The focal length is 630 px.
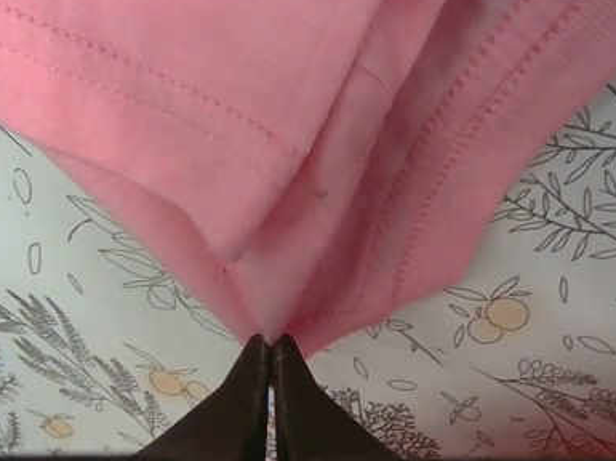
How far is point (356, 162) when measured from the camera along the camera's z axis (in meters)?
0.122

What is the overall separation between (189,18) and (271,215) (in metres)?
0.042

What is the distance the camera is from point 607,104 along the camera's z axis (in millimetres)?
121

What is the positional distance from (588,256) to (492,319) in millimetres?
27

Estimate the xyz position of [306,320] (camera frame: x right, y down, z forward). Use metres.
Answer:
(0.000, 0.022, 0.149)

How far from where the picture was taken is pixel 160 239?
5.66 inches

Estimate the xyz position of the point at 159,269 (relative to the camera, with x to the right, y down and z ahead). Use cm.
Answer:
(-4.1, 1.1, 17.0)

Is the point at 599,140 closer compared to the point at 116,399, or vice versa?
the point at 599,140

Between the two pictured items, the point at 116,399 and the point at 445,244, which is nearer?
the point at 445,244

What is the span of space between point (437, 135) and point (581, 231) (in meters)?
0.040

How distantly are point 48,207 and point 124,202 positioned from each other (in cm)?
3.9

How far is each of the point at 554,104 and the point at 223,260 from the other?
73 millimetres

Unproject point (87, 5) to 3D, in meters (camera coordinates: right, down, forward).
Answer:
(-0.041, -0.041, 0.116)

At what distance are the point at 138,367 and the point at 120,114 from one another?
98 millimetres

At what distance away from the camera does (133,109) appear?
0.124m

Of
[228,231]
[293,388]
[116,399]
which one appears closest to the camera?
[293,388]

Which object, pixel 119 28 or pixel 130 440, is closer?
pixel 119 28

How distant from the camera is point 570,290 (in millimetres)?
144

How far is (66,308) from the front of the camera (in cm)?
18.8

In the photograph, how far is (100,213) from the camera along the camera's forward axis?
16.4 centimetres

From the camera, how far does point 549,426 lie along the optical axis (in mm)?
168

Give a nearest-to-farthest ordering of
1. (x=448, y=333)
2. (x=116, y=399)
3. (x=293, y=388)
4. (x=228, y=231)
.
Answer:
(x=293, y=388) → (x=228, y=231) → (x=448, y=333) → (x=116, y=399)

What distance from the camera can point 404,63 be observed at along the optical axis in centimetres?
11.1
